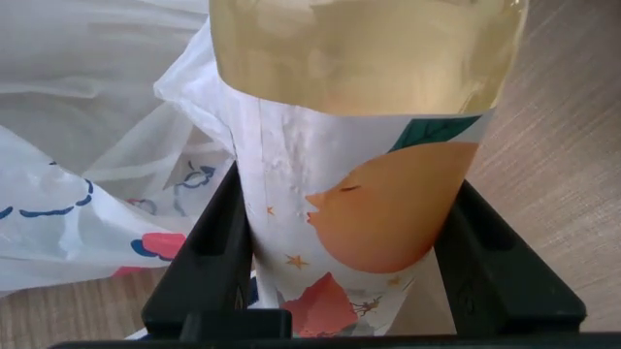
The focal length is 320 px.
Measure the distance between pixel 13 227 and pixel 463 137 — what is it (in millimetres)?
177

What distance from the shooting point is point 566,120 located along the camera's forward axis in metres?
0.277

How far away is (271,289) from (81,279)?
126 mm

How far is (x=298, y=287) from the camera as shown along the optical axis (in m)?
0.095

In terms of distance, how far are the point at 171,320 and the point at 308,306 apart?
4.7 centimetres

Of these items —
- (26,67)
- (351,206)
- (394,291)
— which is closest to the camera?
(351,206)

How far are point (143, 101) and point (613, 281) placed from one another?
0.423m

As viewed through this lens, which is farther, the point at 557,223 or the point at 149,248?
the point at 557,223

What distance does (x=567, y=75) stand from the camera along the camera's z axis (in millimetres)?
273

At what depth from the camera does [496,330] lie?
0.068 meters

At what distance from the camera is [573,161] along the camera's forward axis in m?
0.276

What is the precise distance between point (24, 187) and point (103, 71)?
165 mm

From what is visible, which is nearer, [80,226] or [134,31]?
[80,226]

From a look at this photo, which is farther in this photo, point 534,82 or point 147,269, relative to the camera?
point 534,82

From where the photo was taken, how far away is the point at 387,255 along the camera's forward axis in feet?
0.271

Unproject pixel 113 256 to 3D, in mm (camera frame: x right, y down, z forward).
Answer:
(-98, 42, 156)

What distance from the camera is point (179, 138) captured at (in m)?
0.246

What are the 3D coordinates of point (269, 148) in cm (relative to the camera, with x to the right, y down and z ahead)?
(-0.8, -0.5, 6.5)

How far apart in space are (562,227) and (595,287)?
0.181 ft

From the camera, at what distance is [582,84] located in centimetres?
26.6

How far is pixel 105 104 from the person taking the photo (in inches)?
9.62

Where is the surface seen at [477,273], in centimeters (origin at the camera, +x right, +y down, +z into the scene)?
(4.0, 2.4, 7.6)

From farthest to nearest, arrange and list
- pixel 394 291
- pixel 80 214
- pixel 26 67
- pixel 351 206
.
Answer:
1. pixel 26 67
2. pixel 80 214
3. pixel 394 291
4. pixel 351 206
